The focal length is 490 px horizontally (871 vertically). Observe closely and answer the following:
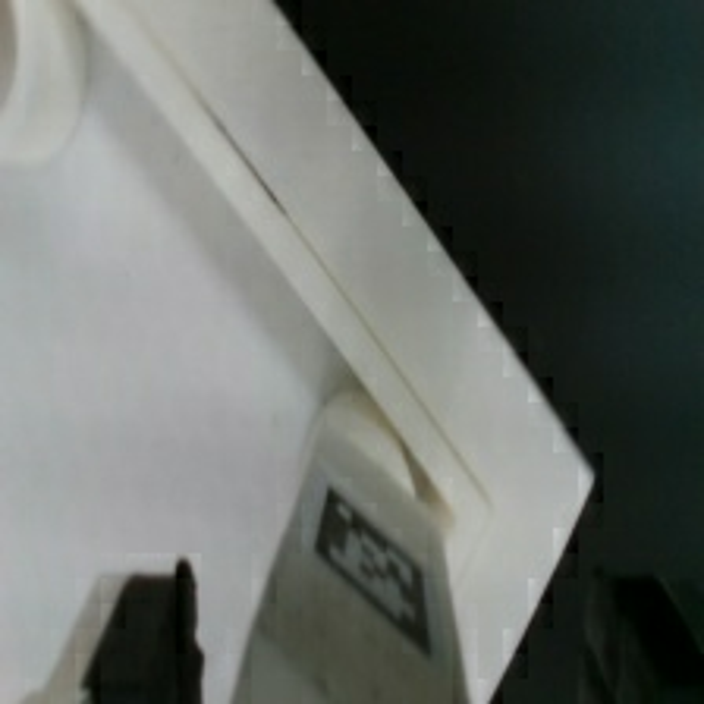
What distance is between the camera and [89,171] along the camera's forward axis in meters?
0.14

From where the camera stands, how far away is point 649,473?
166mm

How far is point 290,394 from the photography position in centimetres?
15.3

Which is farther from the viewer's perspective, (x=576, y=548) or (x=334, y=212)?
(x=576, y=548)

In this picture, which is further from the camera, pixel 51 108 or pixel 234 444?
pixel 234 444

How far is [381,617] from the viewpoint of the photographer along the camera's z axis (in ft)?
0.26

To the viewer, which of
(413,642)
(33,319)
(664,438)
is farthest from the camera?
(664,438)

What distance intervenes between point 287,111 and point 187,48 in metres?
0.02

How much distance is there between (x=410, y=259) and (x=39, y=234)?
0.10 metres

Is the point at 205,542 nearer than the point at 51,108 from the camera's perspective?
No

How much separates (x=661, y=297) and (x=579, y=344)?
2.8 cm

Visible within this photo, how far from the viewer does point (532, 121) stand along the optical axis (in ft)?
0.50

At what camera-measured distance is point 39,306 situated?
14.4 centimetres

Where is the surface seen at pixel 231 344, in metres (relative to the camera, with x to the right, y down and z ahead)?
(-0.038, 0.000, 0.149)

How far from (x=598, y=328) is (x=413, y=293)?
0.07 m

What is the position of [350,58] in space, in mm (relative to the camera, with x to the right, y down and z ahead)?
(-2, -47, 145)

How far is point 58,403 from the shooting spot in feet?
0.48

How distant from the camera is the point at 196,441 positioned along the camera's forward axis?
152 millimetres

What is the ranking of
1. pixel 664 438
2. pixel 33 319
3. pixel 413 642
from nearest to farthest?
pixel 413 642, pixel 33 319, pixel 664 438

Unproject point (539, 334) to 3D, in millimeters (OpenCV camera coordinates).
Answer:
(58, -2, 158)

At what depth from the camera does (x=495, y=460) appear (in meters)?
0.13

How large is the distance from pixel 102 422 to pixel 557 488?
131 millimetres

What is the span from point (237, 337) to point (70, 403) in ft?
0.16
